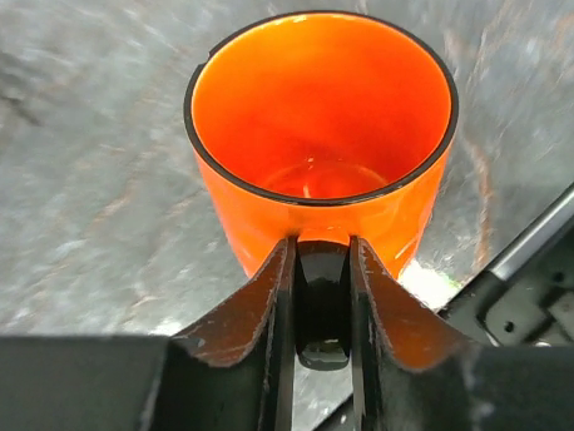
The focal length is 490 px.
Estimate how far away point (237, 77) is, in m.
0.180
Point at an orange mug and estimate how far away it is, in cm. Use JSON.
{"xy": [321, 112], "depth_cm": 21.0}
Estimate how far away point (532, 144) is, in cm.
29.1
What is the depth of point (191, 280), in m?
0.272
